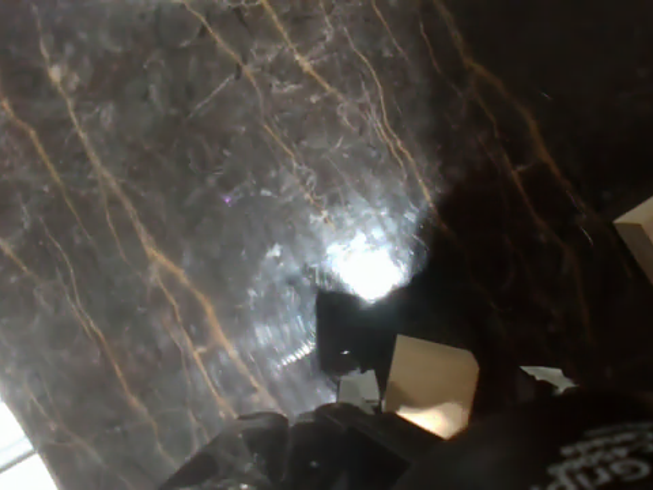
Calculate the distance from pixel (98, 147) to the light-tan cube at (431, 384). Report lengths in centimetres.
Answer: ~16.3 centimetres
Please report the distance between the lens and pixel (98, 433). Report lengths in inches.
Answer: ~10.3 inches
